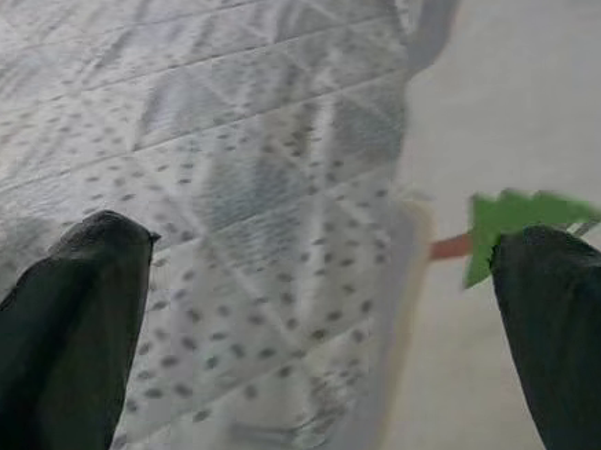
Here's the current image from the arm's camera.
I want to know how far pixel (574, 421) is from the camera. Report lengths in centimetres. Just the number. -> 7.9
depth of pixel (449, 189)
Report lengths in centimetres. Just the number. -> 24.0
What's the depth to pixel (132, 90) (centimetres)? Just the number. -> 47.4
